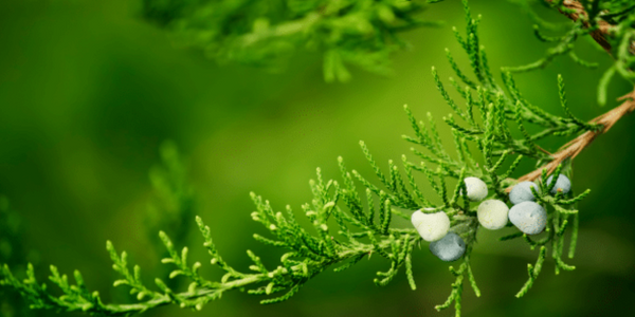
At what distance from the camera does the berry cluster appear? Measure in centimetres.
It's 7cm away.

